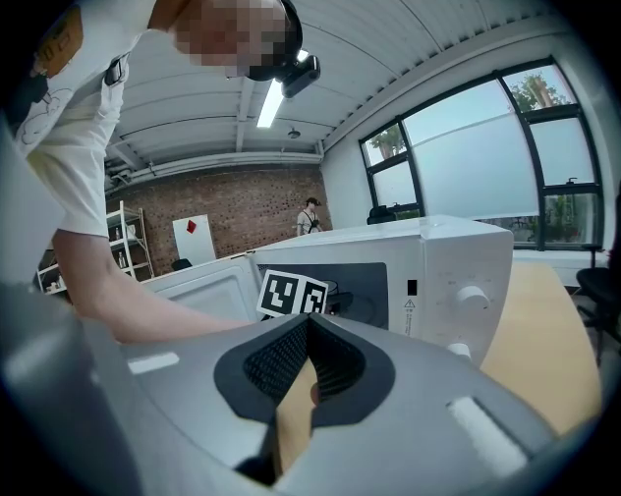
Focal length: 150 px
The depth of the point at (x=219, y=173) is 2.42 meters.
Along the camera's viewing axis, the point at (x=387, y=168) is 2.12 meters out.
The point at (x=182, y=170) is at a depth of 1.86 meters.
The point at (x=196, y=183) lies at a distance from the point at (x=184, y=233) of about 0.95 meters.
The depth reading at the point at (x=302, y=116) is 1.87 meters.
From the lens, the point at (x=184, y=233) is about 2.12 meters away.
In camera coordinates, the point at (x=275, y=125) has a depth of 1.94 meters.
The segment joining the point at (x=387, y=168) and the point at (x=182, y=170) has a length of 3.45 meters.
